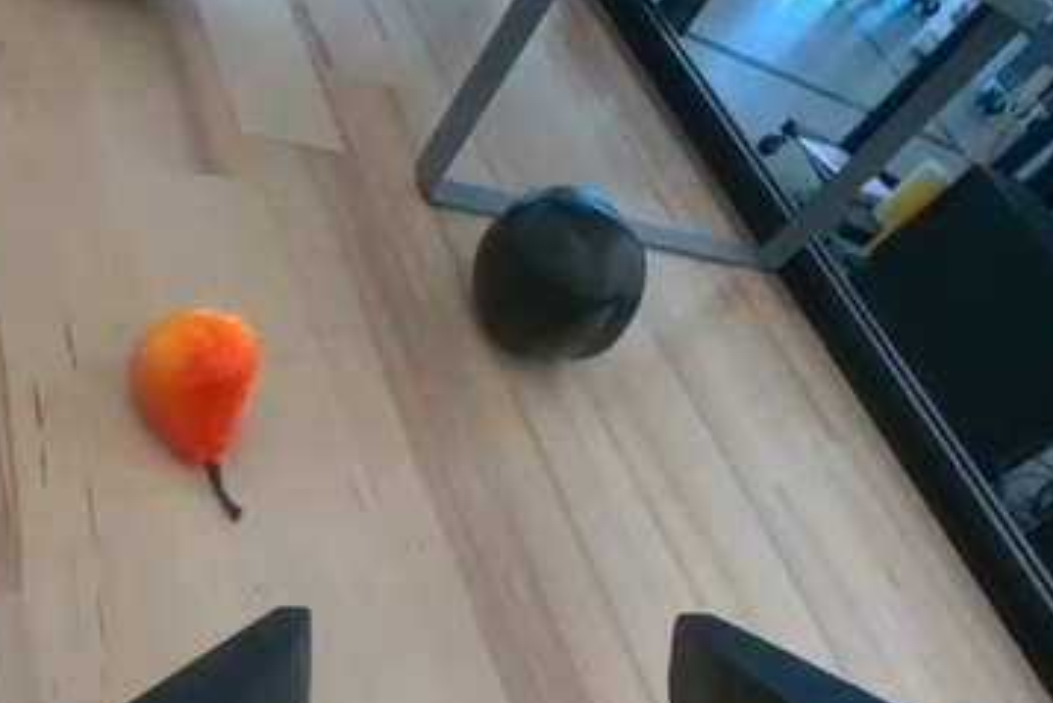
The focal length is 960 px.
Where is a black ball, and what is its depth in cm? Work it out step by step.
Location: (563, 254)
Edges: (475, 273), (645, 273)
Size in the image = 645 - 475 = 170 px
Actual size ≈ 5.6 cm
Distance from the camera = focal length * actual size / size in the image = 960 * 5.6 / 170 = 31.6 cm
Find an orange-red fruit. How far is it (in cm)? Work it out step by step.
Location: (198, 348)
Edges: (167, 445), (211, 311)
Size in the image = sqrt((211 - 167)^2 + (445 - 311)^2) = 141 px
Actual size ≈ 3.3 cm
Distance from the camera = focal length * actual size / size in the image = 960 * 3.3 / 141 = 22.5 cm
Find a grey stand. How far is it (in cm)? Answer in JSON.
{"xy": [989, 30], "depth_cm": 38.9}
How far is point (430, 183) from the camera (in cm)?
34.6
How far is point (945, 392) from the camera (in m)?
2.25
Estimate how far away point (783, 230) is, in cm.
47.3
